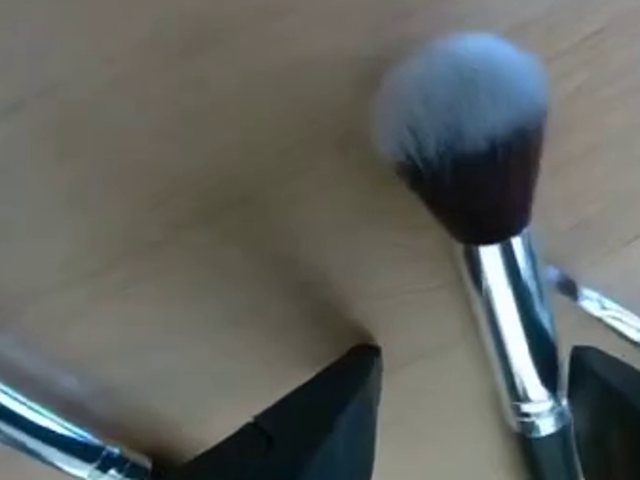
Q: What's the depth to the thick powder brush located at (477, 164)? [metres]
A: 0.082 m.
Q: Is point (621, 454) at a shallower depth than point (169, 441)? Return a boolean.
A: True
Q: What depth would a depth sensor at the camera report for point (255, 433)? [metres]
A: 0.072 m.
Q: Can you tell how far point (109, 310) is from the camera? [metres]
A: 0.086 m.
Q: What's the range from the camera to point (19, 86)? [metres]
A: 0.071 m.
